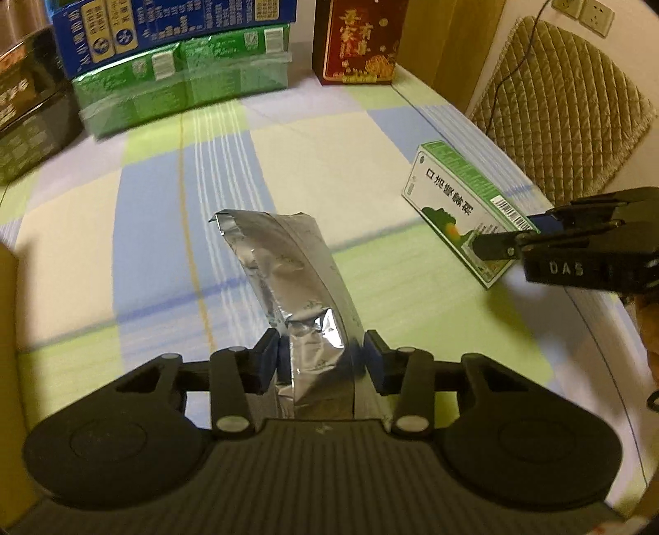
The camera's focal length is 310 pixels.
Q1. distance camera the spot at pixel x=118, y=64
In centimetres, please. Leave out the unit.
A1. 22.6

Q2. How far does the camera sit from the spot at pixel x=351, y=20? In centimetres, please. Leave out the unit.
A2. 28.4

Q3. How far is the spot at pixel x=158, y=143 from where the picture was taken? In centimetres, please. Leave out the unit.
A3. 28.7

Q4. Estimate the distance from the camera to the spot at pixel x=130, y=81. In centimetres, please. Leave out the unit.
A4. 24.9

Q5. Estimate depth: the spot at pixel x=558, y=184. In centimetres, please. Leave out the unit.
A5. 57.0

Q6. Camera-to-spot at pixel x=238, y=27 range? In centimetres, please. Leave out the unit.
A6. 26.2

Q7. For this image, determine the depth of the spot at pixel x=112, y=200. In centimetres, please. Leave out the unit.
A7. 24.1

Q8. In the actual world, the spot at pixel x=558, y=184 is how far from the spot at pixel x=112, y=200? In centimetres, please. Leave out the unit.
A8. 85.1

